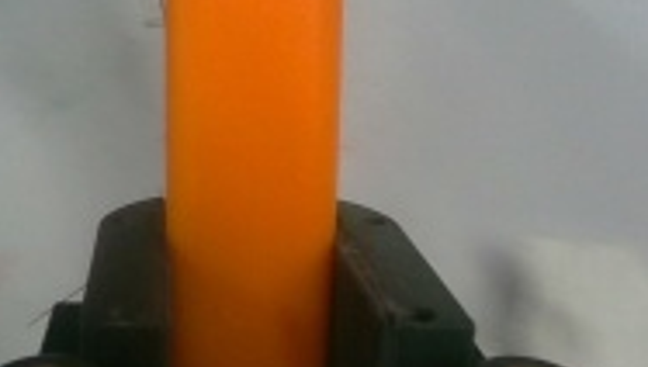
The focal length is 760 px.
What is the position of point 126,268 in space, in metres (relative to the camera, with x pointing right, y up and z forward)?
(-0.023, -0.010, 0.085)

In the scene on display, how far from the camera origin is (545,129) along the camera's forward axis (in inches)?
8.66

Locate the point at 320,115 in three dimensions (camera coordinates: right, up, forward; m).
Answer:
(-0.001, 0.008, 0.091)

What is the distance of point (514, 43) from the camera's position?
23.1cm

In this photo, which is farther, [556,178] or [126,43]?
[126,43]

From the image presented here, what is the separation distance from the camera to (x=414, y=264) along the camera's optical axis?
0.09 meters

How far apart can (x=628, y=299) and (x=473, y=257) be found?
0.04 metres

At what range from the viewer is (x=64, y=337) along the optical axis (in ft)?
0.27

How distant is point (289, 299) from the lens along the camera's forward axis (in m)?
0.09

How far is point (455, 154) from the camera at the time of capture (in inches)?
8.58

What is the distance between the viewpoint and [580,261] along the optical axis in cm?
20.4

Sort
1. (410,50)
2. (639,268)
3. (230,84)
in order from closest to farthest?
(230,84), (639,268), (410,50)

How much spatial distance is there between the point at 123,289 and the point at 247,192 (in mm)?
19

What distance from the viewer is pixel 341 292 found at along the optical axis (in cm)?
9.3

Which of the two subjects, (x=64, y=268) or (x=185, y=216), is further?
(x=64, y=268)

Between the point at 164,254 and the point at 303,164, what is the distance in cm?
2.0

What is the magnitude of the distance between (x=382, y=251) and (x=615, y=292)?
0.12 m

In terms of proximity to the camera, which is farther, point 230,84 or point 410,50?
point 410,50

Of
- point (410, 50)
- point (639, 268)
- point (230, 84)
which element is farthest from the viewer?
point (410, 50)

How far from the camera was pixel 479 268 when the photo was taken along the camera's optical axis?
205 mm

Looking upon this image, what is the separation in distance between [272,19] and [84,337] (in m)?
0.04

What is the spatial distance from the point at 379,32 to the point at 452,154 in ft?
0.15

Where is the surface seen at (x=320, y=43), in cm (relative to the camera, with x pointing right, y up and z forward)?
(-0.1, 1.6, 9.0)
